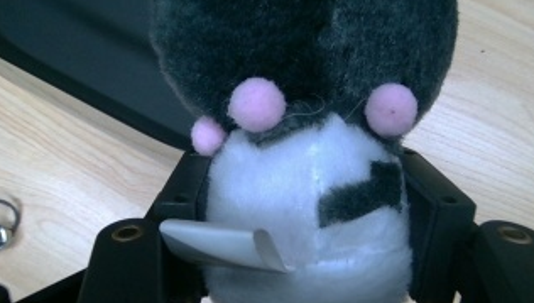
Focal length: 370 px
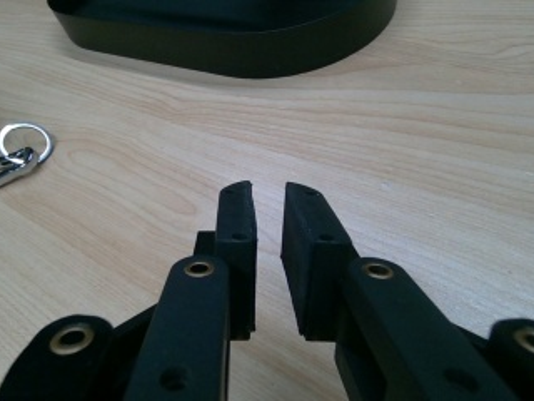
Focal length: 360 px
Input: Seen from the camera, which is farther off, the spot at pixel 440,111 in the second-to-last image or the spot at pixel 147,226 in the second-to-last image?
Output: spot at pixel 440,111 in the second-to-last image
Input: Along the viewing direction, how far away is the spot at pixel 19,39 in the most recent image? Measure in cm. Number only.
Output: 33.1
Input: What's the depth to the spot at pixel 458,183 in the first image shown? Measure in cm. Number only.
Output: 24.3
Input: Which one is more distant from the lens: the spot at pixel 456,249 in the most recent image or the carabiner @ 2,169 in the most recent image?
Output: carabiner @ 2,169 in the most recent image
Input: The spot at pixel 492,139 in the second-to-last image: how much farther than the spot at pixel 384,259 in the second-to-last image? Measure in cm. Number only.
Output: 17.0
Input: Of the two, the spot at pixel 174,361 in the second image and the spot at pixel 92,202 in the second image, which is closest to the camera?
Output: spot at pixel 174,361 in the second image
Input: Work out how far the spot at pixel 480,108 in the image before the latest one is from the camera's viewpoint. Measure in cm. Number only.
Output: 24.9
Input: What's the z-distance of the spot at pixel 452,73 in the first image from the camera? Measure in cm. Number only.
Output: 25.3
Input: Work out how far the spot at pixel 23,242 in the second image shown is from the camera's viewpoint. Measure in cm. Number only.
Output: 17.8
